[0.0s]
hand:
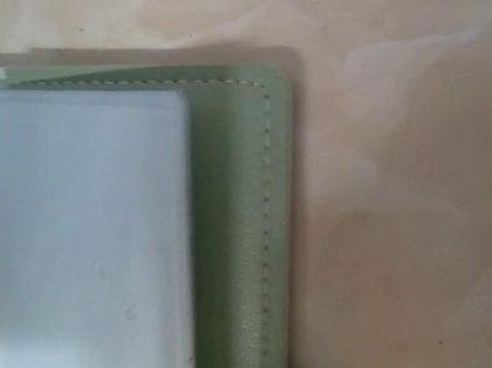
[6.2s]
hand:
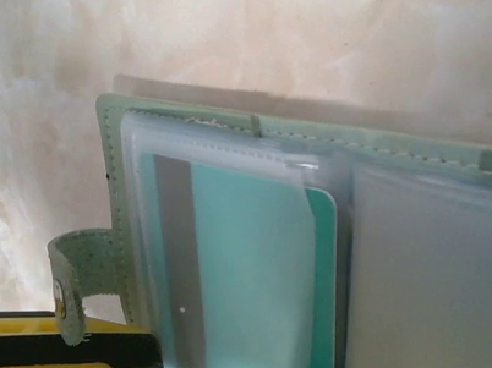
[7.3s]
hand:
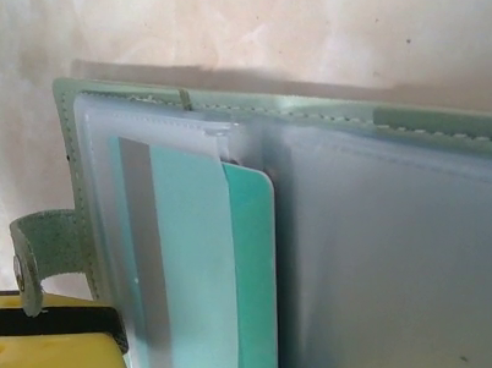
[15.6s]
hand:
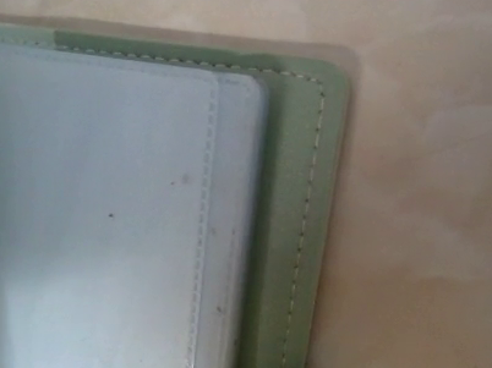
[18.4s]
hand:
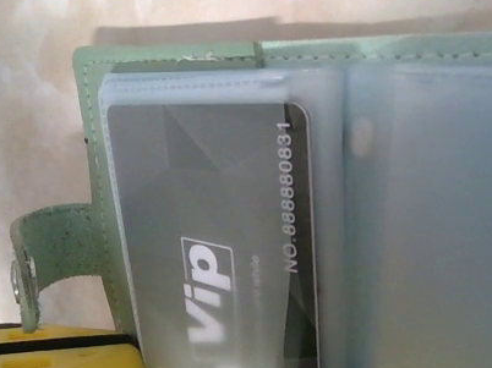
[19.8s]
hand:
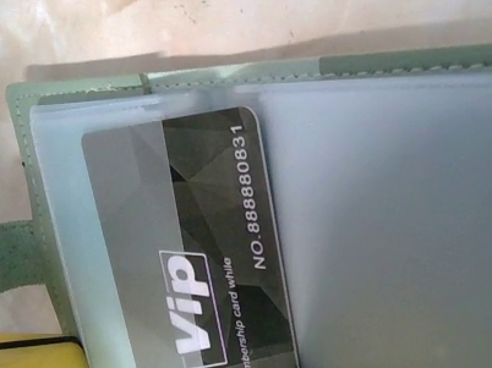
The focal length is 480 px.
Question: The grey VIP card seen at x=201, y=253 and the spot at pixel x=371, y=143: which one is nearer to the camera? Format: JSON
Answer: {"answer": "spot at pixel x=371, y=143"}

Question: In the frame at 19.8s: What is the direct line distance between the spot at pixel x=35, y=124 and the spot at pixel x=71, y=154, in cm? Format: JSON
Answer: {"answer_cm": 1.6}

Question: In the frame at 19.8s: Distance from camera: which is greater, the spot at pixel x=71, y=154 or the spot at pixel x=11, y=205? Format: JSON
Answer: {"answer": "spot at pixel x=11, y=205"}

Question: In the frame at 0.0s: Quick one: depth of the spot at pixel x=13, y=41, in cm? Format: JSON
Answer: {"answer_cm": 10.7}

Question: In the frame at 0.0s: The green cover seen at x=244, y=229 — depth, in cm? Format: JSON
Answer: {"answer_cm": 9.0}

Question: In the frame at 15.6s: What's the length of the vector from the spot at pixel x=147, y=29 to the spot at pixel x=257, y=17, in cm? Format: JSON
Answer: {"answer_cm": 2.2}

